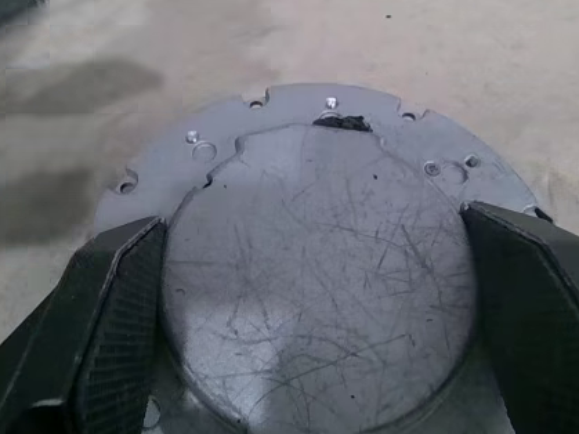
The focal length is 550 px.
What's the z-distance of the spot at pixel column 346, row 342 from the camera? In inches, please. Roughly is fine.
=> Around 4 inches.
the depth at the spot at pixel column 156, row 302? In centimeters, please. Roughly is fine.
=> I'd say 10 centimeters.
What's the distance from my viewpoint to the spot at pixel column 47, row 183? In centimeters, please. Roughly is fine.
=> Its depth is about 17 centimeters.
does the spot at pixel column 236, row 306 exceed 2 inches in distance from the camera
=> yep
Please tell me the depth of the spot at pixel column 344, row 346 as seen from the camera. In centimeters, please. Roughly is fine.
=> About 9 centimeters.
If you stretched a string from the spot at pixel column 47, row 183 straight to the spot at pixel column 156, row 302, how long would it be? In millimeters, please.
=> They're about 89 millimeters apart.
